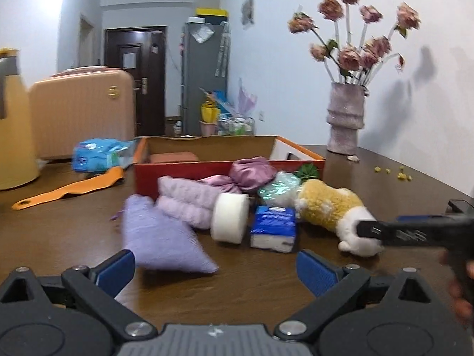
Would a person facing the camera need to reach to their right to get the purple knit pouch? yes
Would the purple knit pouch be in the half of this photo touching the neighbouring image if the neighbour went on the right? no
